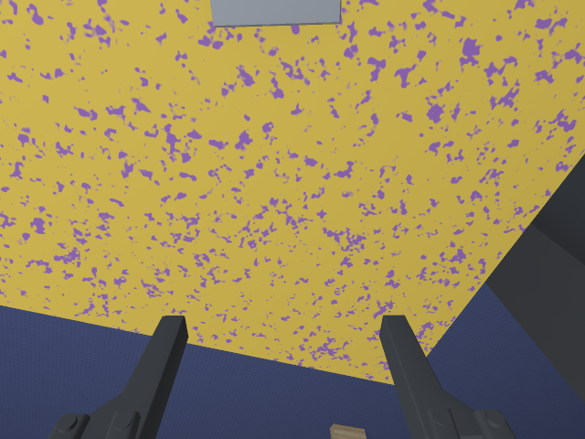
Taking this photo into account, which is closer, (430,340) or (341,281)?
(341,281)

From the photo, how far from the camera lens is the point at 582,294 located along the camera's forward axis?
0.48 metres

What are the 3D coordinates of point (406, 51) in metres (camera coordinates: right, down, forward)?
(0.065, -0.096, 0.194)

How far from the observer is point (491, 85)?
0.20 metres

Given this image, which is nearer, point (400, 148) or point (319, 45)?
point (319, 45)

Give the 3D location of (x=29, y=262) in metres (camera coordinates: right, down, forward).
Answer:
(-0.197, 0.033, 0.254)

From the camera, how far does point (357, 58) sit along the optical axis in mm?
195

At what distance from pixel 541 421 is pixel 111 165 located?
2.67 meters

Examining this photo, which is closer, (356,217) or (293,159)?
(293,159)

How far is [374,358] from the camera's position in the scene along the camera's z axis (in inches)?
12.63

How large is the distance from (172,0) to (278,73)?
0.07 metres

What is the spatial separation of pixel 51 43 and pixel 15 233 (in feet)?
0.45

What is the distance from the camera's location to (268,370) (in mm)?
1692

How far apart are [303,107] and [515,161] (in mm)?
149

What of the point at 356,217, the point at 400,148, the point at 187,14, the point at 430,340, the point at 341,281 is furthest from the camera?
the point at 430,340

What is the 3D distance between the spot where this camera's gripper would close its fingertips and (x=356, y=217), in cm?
12.9

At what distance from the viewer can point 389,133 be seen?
0.22 meters

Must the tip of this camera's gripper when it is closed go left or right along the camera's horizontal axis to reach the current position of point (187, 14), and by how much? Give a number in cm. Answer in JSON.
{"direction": "left", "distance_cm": 5.3}

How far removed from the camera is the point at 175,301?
278 mm

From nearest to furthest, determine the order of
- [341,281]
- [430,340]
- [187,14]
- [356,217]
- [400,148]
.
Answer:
[187,14] → [400,148] → [356,217] → [341,281] → [430,340]

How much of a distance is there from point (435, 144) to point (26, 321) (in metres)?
1.84

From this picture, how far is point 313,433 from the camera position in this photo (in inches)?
77.80

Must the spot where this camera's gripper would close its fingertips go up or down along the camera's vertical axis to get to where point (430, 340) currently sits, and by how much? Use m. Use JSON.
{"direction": "down", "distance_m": 0.069}

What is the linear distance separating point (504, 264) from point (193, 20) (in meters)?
0.65

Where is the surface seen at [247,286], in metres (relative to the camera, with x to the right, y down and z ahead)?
(-0.036, 0.054, 0.273)

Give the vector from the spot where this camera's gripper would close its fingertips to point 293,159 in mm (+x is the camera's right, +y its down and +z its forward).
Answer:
(4, -82, 88)

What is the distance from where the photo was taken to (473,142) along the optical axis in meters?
0.22
